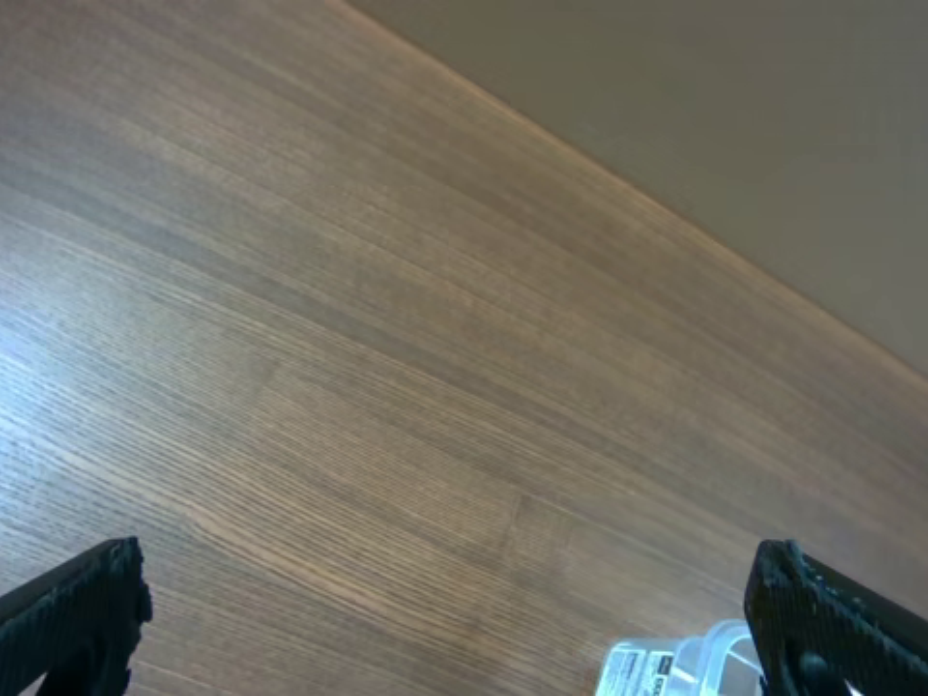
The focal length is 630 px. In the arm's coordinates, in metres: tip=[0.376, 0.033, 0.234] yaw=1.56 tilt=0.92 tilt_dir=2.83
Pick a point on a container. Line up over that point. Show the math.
Container: pixel (700, 666)
Going straight down, the gripper lands at: (265, 603)
Gap right in the image ≈ 0.183 m
Gap up in the image ≈ -0.026 m
Image right, in the arm's axes = (cos(yaw), sin(yaw)) = (cos(1.56), sin(1.56)) = (0.011, 1.000)
Image up, in the arm's axes = (-sin(yaw), cos(yaw)) = (-1.000, 0.011)
Move = gap right × image right + gap up × image up = 0.183 × (0.011, 1.000) + (-0.026) × (-1.000, 0.011) = (0.028, 0.183) m
Target = tip + move = (0.376, 0.033) + (0.028, 0.183) = (0.404, 0.216) m
Length of the move = √(0.028² + 0.183²) = 0.185 m
Lined up already (within 0.02 m)? 0.185 ≥ 0.02, so no
